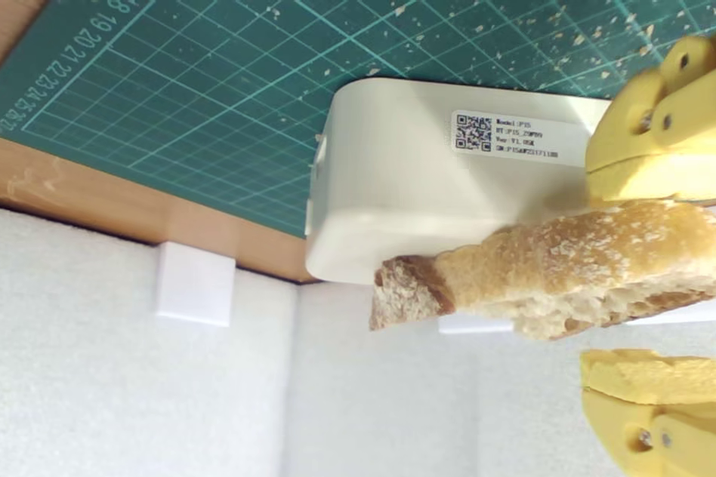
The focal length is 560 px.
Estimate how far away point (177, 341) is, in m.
0.503
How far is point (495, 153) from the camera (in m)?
0.217
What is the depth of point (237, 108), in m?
0.256
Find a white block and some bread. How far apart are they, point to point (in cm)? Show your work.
White block: pixel (197, 272), depth ≈ 50.9 cm
Bread: pixel (613, 265), depth ≈ 17.5 cm
Offset in the image plane ≈ 18.1 cm
Depth offset = 50.9 - 17.5 = 33.4 cm
Straight-line distance = √(offset in the image plane² + depth offset²) = √(18.1² + 33.4²) = 38.0 cm
